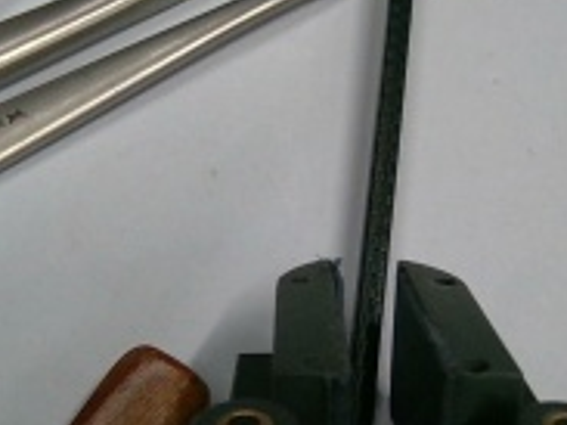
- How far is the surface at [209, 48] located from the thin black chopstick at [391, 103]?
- Approximately 42mm.
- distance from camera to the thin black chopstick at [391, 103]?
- Its depth is about 148mm.
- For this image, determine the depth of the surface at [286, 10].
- I'd estimate 164mm.
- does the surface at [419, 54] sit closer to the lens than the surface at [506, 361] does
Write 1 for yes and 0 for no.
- 0
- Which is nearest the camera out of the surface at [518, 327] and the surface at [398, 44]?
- The surface at [518, 327].
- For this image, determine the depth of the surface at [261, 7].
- The surface at [261, 7] sits about 160mm away.
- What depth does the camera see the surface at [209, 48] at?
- The camera is 152mm from the surface at [209, 48].
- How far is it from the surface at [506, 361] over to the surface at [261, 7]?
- Roughly 112mm.
